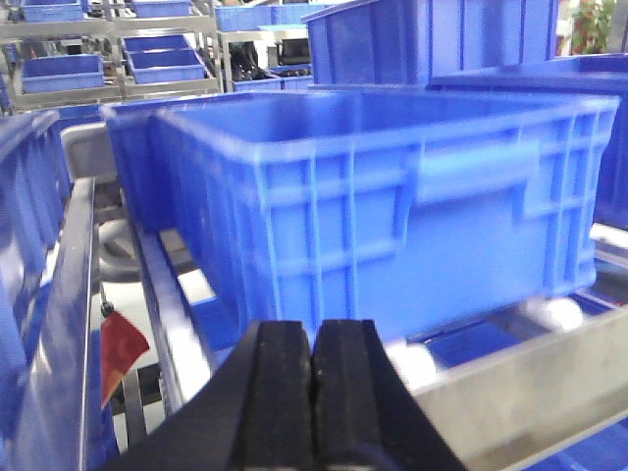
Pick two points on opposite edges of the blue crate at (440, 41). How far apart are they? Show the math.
Actual size ≈ 53.2 cm
Edge pixels: (310, 41), (554, 41)
Size in pixels = 554 − 310 = 244 px
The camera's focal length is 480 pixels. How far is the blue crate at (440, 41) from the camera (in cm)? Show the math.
Depth = focal length × actual size / size in pixels = 480 × 53.2 / 244 = 104.7 cm
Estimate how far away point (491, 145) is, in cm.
32.5
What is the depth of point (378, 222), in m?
0.32
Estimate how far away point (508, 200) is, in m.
0.36
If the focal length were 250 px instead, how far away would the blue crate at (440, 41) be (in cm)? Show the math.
Depth = focal length × actual size / size in pixels = 250 × 53.2 / 244 = 54.5 cm
